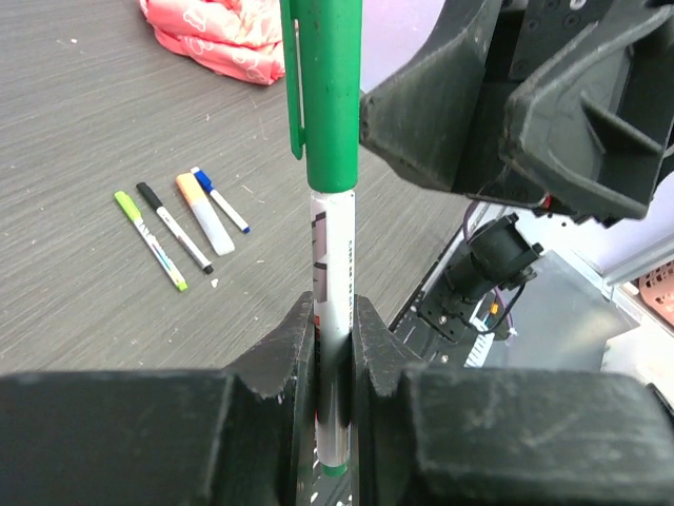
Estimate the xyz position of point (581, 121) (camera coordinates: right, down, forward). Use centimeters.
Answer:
(6.8, -3.7, 11.3)

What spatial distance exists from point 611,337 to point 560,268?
145 mm

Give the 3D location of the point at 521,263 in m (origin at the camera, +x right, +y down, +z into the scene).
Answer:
(0.225, 0.010, 0.499)

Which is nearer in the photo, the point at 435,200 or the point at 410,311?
the point at 410,311

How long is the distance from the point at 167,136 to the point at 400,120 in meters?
0.51

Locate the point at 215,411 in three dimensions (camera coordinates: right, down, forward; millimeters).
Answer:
(-10, 13, 35)

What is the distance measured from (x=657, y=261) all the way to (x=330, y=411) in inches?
33.28

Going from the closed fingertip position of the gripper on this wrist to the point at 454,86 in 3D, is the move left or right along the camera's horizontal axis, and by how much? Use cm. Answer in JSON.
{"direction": "right", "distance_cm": 4.5}

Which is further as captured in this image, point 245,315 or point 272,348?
point 245,315

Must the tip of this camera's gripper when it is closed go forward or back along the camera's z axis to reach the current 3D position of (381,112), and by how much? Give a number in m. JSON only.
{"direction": "back", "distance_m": 0.029}

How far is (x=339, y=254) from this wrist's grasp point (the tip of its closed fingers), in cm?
5.9

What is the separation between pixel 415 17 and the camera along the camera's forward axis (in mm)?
721

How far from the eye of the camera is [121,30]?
623 mm

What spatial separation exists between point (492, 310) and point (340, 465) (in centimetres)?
56.0

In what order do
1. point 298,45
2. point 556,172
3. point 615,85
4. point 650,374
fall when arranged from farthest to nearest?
point 650,374 → point 615,85 → point 556,172 → point 298,45

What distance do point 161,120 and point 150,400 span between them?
609 millimetres

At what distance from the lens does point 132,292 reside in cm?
42.9

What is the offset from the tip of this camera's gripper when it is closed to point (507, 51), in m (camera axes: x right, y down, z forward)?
(0.075, -0.104, 0.025)

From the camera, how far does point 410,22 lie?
2.393 ft

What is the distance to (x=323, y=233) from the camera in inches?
3.60

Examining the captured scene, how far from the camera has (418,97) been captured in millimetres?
134

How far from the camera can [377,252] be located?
60.2cm

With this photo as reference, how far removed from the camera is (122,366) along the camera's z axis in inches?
15.34

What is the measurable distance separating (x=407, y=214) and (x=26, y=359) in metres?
0.52

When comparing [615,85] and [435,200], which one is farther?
[435,200]

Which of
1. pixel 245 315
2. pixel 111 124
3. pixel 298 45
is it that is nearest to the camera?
pixel 298 45

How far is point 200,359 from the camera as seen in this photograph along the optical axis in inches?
16.61
